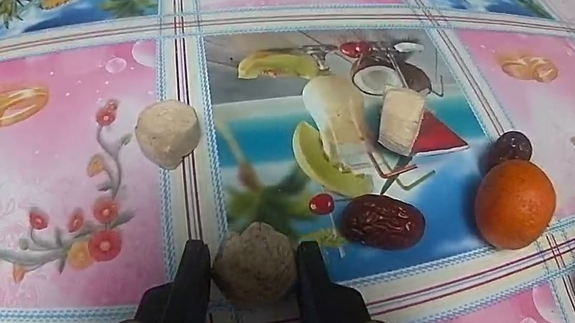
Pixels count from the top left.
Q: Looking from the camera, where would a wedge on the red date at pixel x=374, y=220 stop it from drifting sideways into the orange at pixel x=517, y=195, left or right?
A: right
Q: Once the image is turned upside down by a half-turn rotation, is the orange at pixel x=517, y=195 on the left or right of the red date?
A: left
